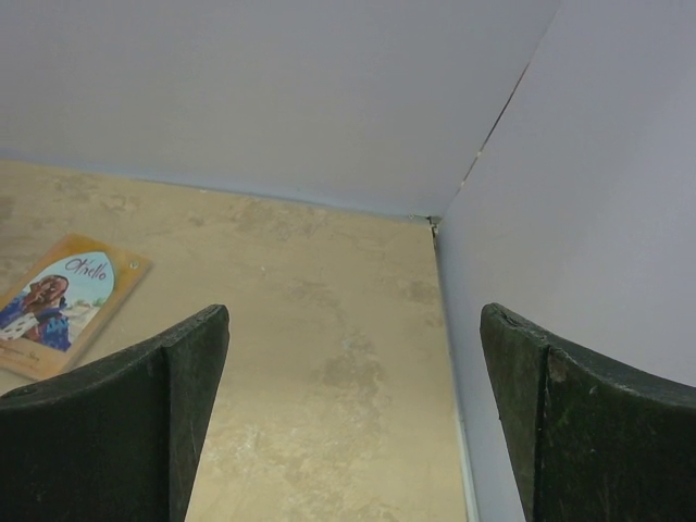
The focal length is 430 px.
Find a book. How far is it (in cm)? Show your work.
Pixel: (66, 298)
Opposite edges: (7, 368), (107, 243)
Apparent span = √((107 − 7)² + (368 − 243)²) = 160 px
True span ≈ 19.9 cm
Distance from the camera = focal length × true span / apparent span = 430 × 19.9 / 160 = 53.5 cm
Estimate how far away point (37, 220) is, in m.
0.619
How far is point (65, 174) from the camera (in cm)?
67.8
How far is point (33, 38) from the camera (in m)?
0.542
